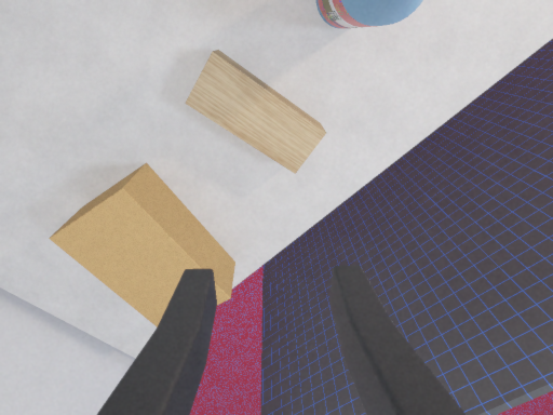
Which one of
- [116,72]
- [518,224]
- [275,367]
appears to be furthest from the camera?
[275,367]

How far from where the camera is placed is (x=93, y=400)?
0.511 m

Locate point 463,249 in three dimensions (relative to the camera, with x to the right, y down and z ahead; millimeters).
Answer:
(389, 86, 648)

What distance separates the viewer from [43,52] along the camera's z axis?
342 mm

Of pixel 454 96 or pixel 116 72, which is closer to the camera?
pixel 116 72

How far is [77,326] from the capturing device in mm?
548

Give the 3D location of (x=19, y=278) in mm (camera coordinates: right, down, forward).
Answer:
(-404, 111, 492)

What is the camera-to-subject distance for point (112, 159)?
0.402 metres

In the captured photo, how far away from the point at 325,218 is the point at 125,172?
810 mm

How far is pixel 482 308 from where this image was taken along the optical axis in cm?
54.7

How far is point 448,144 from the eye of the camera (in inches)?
35.51

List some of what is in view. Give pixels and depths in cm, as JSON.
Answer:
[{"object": "box", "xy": [144, 243], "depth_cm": 37.3}, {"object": "block", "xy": [255, 111], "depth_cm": 33.5}]

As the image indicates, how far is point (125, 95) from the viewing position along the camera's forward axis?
0.365m

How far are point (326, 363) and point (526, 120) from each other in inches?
29.41

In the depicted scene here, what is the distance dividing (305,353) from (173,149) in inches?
24.04

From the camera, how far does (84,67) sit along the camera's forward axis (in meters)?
0.350

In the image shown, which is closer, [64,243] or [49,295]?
[64,243]

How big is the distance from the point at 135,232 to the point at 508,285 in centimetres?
60.3
